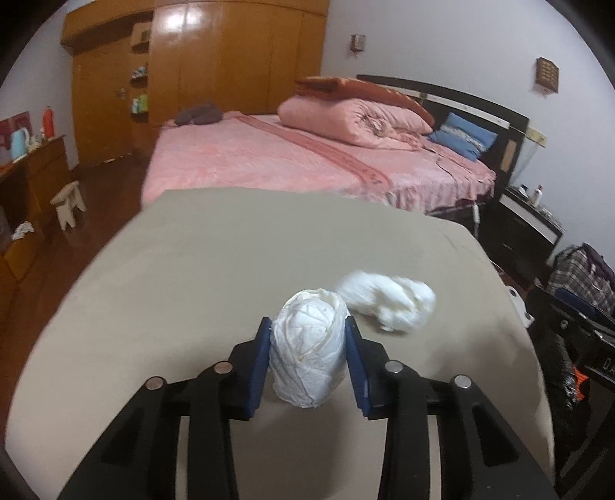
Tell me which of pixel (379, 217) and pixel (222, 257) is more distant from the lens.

pixel (379, 217)

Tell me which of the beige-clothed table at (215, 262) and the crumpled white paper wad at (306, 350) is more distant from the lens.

beige-clothed table

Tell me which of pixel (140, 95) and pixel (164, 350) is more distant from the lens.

pixel (140, 95)

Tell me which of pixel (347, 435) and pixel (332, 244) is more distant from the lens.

pixel (332, 244)

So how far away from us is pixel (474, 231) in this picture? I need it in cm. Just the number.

116.2

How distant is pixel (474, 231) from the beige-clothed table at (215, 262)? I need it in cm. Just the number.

146.3

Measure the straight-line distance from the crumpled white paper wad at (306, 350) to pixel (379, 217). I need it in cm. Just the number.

28.0

